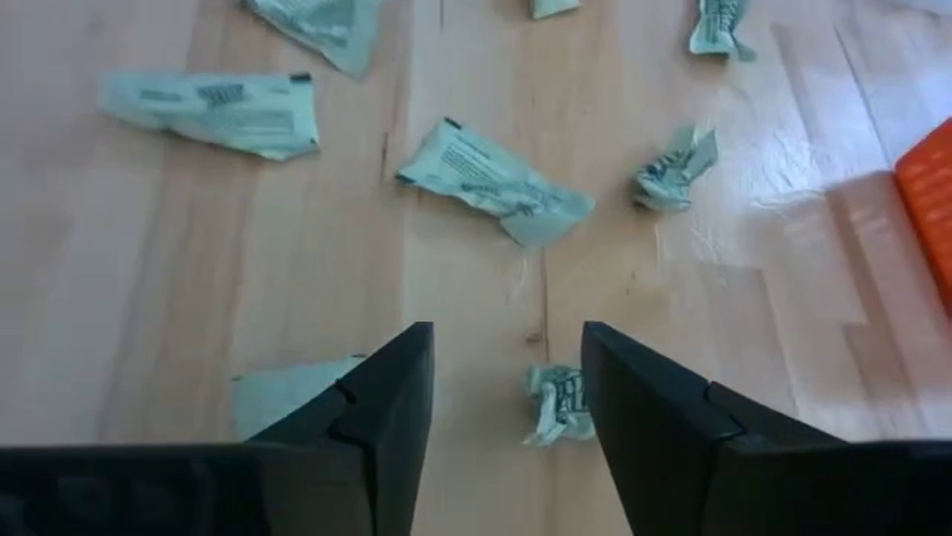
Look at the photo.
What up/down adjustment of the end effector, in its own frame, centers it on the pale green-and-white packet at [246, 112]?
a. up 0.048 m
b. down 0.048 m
a. up 0.048 m
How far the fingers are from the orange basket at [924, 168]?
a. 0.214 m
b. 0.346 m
a. 0.214 m
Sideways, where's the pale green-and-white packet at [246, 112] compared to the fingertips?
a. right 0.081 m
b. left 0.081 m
b. left 0.081 m
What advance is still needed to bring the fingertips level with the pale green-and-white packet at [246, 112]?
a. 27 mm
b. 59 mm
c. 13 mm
b. 59 mm
